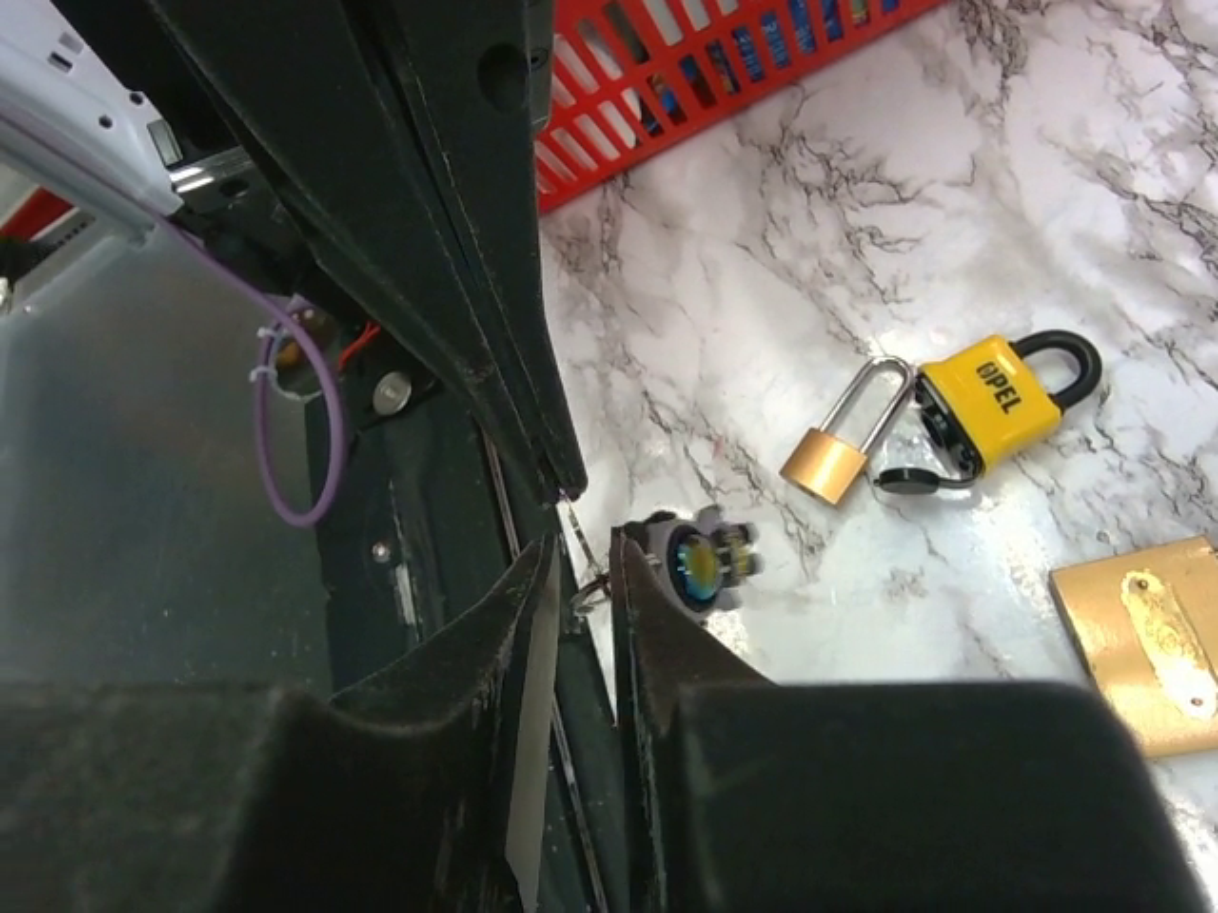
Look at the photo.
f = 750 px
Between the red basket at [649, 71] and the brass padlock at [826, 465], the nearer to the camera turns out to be the brass padlock.
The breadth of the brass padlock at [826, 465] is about 25mm.
